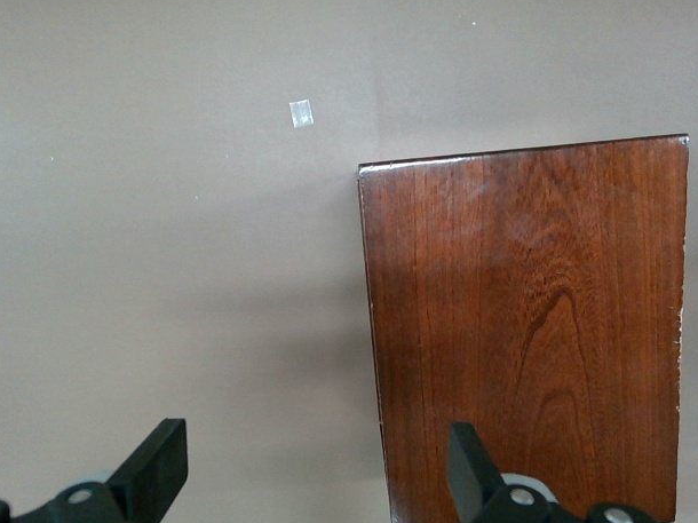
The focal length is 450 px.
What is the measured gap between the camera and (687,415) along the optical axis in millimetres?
607

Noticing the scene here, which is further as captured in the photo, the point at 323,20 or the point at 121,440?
the point at 121,440

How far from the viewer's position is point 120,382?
592 millimetres

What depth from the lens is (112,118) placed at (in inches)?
21.11

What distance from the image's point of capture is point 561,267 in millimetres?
357

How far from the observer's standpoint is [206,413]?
1.968ft

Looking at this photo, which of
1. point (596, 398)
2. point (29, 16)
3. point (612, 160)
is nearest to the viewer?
point (612, 160)

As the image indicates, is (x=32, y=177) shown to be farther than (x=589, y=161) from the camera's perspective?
Yes

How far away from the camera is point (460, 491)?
0.133 meters

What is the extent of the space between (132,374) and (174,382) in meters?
0.058

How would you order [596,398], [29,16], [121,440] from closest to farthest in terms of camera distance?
[596,398], [29,16], [121,440]

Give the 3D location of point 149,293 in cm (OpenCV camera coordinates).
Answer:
(-25.9, 4.2, 57.3)

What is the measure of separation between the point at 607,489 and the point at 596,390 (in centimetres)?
9.6

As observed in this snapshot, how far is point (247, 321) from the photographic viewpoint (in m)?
0.580

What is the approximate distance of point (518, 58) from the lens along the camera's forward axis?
52.8 cm

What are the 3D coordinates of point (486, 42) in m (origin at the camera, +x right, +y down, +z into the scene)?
(0.164, -0.259, 0.525)

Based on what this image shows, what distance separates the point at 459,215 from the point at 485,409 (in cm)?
16.7

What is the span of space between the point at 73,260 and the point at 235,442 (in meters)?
0.322

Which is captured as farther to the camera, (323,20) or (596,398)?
(323,20)

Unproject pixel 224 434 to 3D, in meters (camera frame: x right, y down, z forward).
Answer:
(-0.170, 0.238, 0.605)

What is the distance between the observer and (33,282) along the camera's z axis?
1.866 ft

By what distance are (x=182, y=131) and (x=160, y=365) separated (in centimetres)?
30.7

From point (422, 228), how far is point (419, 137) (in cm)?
23.0
